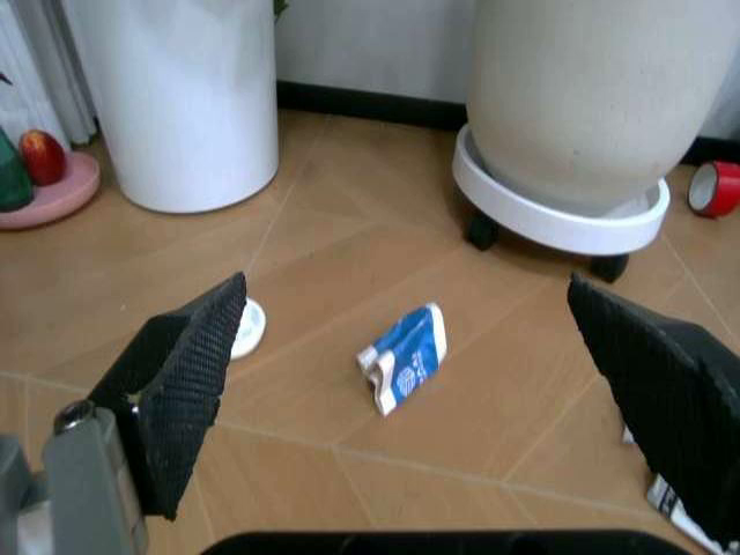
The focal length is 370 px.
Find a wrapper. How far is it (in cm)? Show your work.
Pixel: (405, 359)
Endpoints: (371, 385), (444, 325)
Apparent size = √((444 − 371)² + (385 − 325)²) = 94 px
True size ≈ 11.9 cm
Depth = focal length × true size / apparent size = 370 × 11.9 / 94 = 46.8 cm
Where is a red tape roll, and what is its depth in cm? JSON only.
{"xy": [716, 186], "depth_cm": 78.3}
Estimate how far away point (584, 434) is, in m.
0.468
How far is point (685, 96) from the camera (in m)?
0.502
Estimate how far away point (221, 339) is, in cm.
10.0
